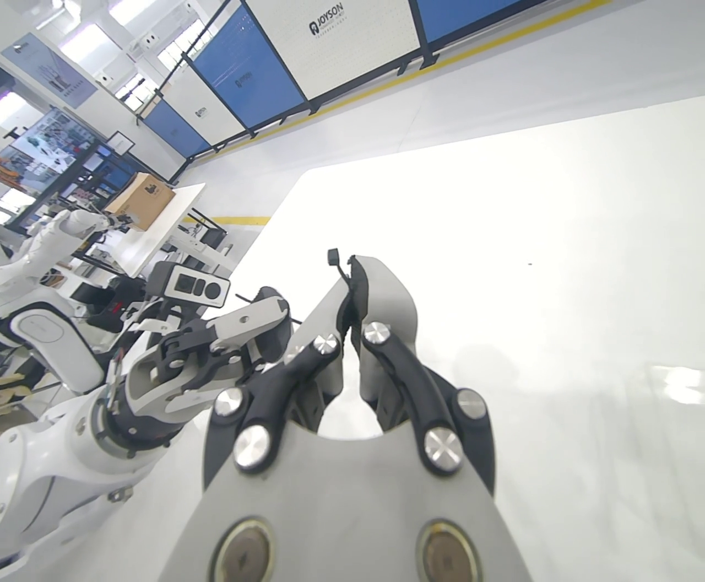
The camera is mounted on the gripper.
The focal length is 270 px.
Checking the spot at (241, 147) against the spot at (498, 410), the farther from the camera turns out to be the spot at (241, 147).
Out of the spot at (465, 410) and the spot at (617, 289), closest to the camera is the spot at (465, 410).
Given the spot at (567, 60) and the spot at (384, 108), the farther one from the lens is the spot at (384, 108).
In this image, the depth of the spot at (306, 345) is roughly 0.084 meters.
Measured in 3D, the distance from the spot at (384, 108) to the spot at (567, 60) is 1.152 meters.
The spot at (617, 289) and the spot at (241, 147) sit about 4.277 meters from each other.
